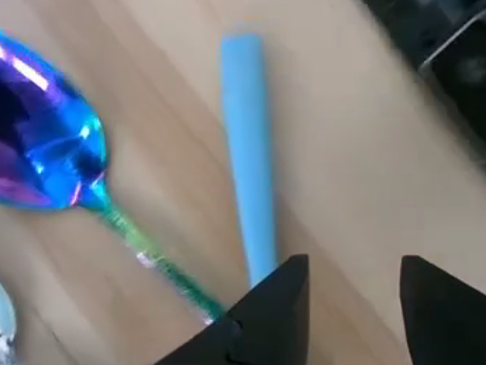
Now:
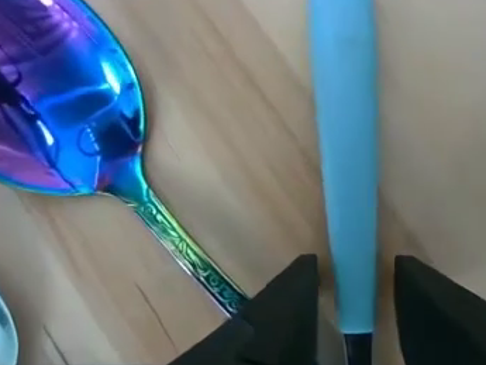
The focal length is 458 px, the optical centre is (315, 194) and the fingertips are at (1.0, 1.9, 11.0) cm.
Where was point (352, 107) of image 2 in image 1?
[255, 143]
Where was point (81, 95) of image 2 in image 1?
[61, 142]
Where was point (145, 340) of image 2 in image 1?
[113, 315]
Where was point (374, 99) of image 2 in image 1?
[270, 137]
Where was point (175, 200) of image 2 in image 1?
[130, 210]
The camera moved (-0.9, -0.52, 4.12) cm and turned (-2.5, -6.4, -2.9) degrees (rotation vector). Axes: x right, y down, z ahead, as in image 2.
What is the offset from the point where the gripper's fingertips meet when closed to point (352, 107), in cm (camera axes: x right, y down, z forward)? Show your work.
Match in image 1: (255, 143)
Lens distortion: small
Corrected for the turn = (255, 143) rotated by (2.5, 6.4, 2.9) degrees = (309, 121)
Disparity in x = 309 - 352 = -43 px
Pixels from centre = 309 - 315 = -6 px
Depth = (focal length * move right - pixels from centre * move ahead) / disparity = (458 * (-0.9) - (-6) * 4.12) / (-43) = (-412.2 - (-24.72)) / (-43) = -387.48 / (-43) = 9.0 cm
Right of the camera = (x - centre x) * depth / focal length = (352 - 315) * 9.0 / 458 = 0.7 cm
Down from the camera = (y - centre y) * depth / focal length = (107 - 194) * 9.0 / 458 = -1.7 cm
Offset = (right, down, depth) - fingertips = (0.7, -1.7, 9.0) - (1.0, 1.9, 11.0) = (-0.3, -3.6, -2.0) cm
Between the fingers? no
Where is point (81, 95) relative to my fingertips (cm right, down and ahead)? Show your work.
Match in image 1: (61, 142)
Lens distortion: small
Corrected for the turn = (61, 142) rotated by (2.5, 6.4, 2.9) degrees = (126, 114)
Disparity in x = 126 - 81 = 45 px
Pixels from centre = 126 - 315 = -189 px
Depth = (focal length * move right - pixels from centre * move ahead) / disparity = (458 * (-0.9) - (-189) * 4.12) / 45 = (-412.2 - (-778.68)) / 45 = 366.48 / 45 = 8.1 cm
Right of the camera = (x - centre x) * depth / focal length = (81 - 315) * 8.1 / 458 = -4.1 cm
Down from the camera = (y - centre y) * depth / focal length = (95 - 194) * 8.1 / 458 = -1.8 cm
Offset = (right, down, depth) - fingertips = (-4.1, -1.8, 8.1) - (1.0, 1.9, 11.0) = (-5.1, -3.7, -2.9) cm
Between the fingers? no
